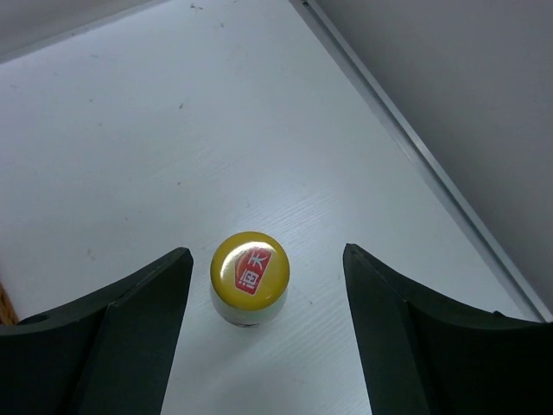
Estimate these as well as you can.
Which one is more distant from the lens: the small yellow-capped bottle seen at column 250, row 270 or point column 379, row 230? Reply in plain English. The more distant is point column 379, row 230.
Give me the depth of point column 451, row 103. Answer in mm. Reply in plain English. I'd estimate 363 millimeters.
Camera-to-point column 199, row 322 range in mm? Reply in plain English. The depth is 308 millimeters.
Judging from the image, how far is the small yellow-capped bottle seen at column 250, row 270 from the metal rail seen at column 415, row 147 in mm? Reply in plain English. I'd say 320 millimeters.
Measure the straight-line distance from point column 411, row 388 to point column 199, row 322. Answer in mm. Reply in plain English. Somewhere around 264 millimeters.
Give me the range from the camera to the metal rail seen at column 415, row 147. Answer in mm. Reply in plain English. Somewhere near 392 millimeters.
